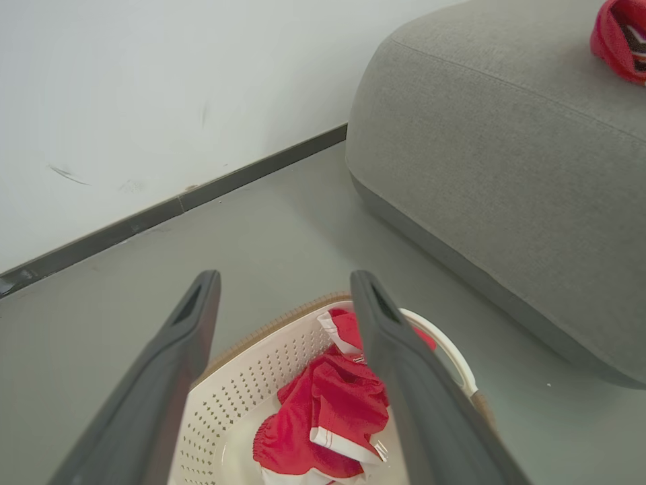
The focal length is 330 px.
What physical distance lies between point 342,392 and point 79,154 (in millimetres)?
574

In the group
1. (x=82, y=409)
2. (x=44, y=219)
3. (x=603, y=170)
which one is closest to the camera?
(x=603, y=170)

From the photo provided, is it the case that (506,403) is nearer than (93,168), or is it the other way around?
(506,403)

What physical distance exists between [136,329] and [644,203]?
2.270 feet

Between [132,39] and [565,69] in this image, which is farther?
[132,39]

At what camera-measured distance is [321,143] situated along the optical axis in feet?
2.91

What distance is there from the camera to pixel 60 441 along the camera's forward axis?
0.41m

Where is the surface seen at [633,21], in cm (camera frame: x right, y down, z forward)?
(27.8, -19.8, 30.2)

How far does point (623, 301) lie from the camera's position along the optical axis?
14.13 inches

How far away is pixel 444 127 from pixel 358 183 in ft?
0.74

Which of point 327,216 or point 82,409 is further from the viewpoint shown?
point 327,216

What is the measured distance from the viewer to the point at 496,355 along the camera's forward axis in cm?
54.0

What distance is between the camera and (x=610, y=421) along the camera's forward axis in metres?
0.48

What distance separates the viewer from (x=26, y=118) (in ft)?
1.47

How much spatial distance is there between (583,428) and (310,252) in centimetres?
51.1

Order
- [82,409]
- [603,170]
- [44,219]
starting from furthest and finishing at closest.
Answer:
1. [44,219]
2. [82,409]
3. [603,170]

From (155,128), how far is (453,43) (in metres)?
0.50

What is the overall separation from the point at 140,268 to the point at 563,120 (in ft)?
2.28

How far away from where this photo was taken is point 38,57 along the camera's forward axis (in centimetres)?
42.2

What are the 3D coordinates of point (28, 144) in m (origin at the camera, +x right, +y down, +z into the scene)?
(-0.466, -0.157, 0.468)

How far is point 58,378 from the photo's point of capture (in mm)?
470

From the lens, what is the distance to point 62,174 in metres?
0.53

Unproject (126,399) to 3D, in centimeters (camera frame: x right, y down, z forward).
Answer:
(-3.8, 3.1, 5.8)
